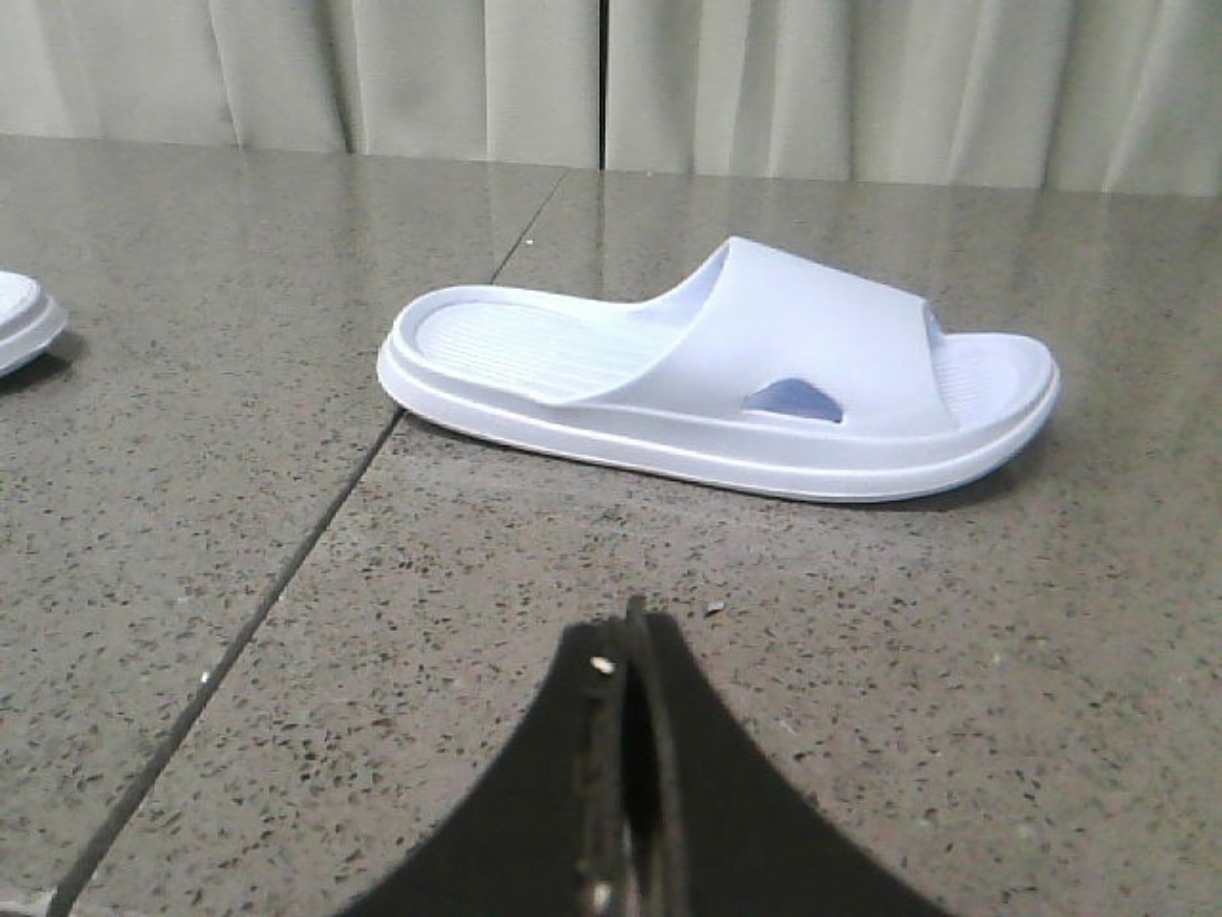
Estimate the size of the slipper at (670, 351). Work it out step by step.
Actual size ≈ 22.9 cm
Endpoints: (412, 303), (1042, 421)
Apparent size = √((1042 − 412)² + (421 − 303)²) = 641 px
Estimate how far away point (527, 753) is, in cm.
8.3
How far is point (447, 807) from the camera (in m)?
0.195
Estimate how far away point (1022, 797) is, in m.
0.201
